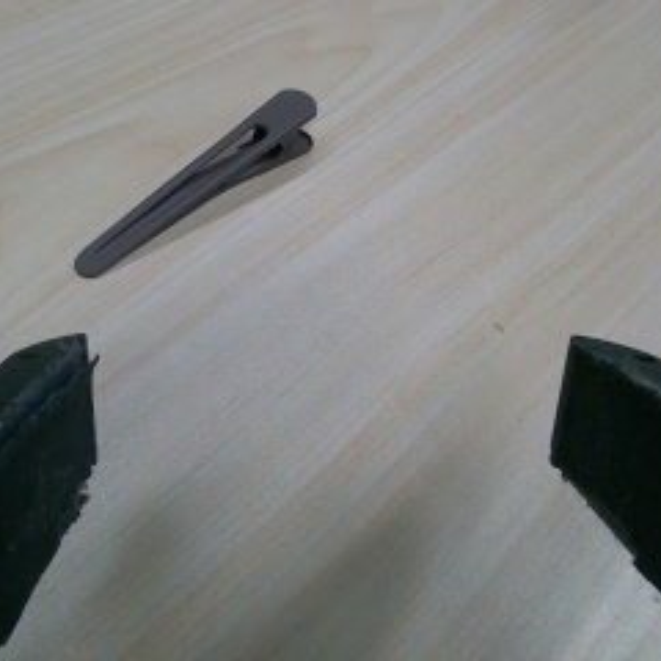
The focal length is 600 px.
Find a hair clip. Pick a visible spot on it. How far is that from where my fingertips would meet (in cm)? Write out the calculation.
Where the fingertips would meet: pixel (323, 370), depth ≈ 11.4 cm
Hair clip: pixel (199, 177), depth ≈ 16.2 cm
Forward = object depth − fingertip depth = 16.2 − 11.4 = 4.8 cm
Right of the fingertips ≈ -2.9 cm
Down from the fingertips ≈ -4.9 cm
Straight-line distance = √(forward² + right² + down²) = √(4.8² + (-2.9)² + (-4.9)²) = 7.4 cm
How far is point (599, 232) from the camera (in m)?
0.169
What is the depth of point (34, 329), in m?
0.141
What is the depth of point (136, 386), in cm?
13.5
